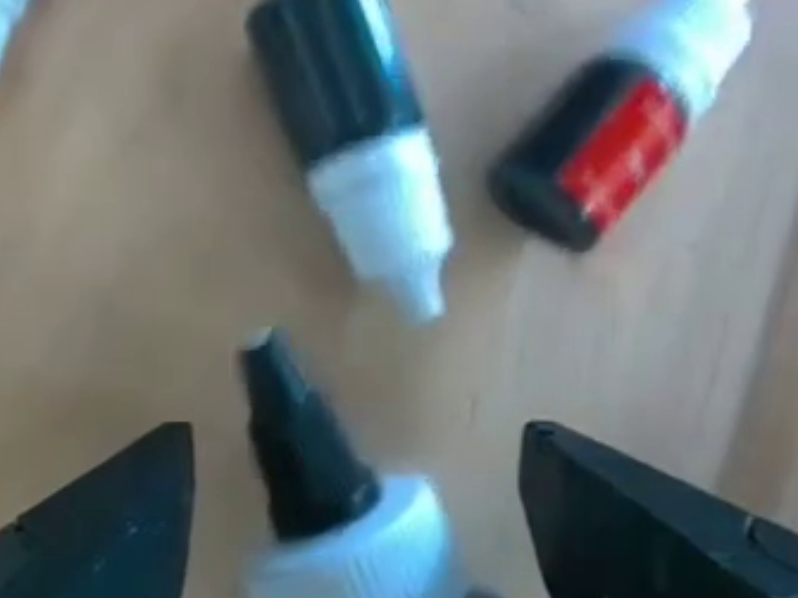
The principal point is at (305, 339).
1. Please determine the vector pointing from the gripper's fingertips to the bottle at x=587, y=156, with components in cm along the camera axes (x right, y forward, z up).
[2.8, -0.5, 4.2]
